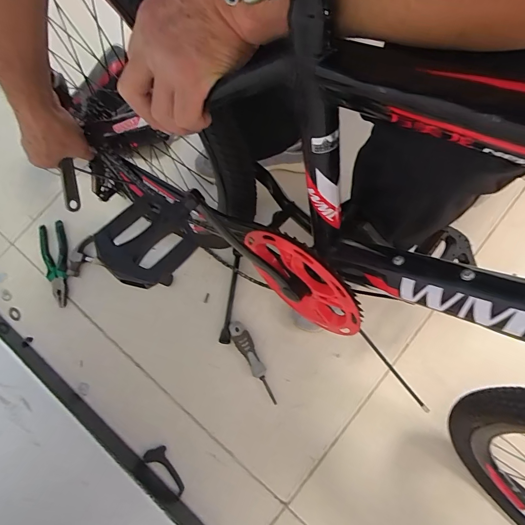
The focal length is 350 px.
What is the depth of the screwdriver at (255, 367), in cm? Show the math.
Edge pixels: (229, 326), (276, 402)
Actual span across the view ≈ 17.3 cm
Span in the image = √((276 - 229)² + (402 - 326)²) = 89 px
Depth = focal length · actual span / span in the image = 350 · 17.3 / 89 = 68.0 cm
